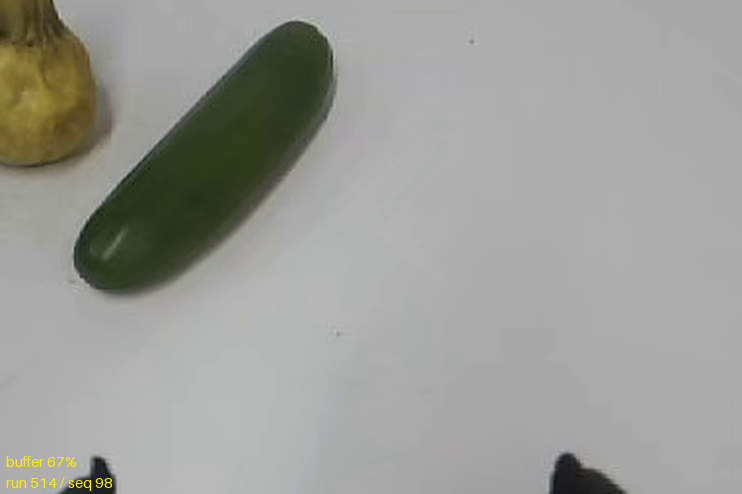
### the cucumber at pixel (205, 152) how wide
Approx. 4.9 cm

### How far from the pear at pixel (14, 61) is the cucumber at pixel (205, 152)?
Approx. 8.6 cm

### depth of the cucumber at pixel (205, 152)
Approx. 40.7 cm

